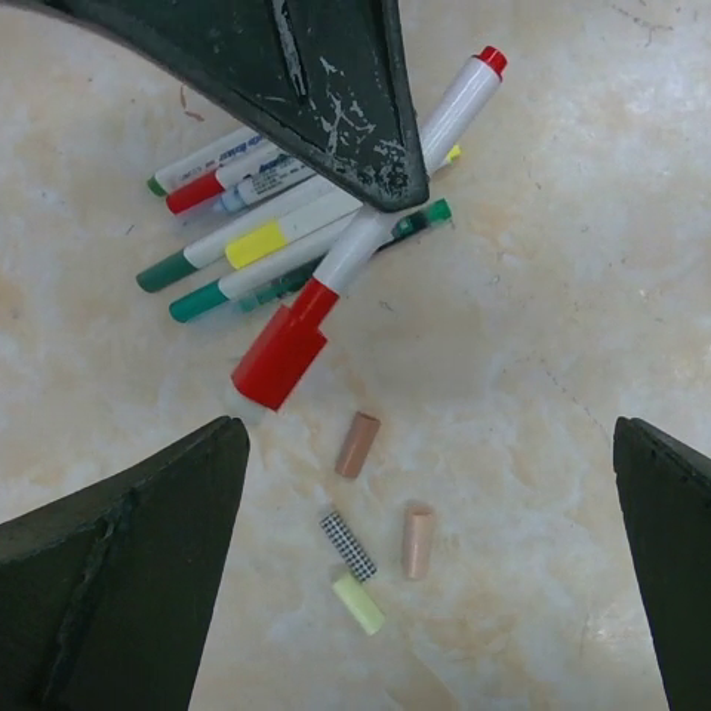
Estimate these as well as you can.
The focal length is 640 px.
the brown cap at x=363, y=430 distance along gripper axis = 0.086 m
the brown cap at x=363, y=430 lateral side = left
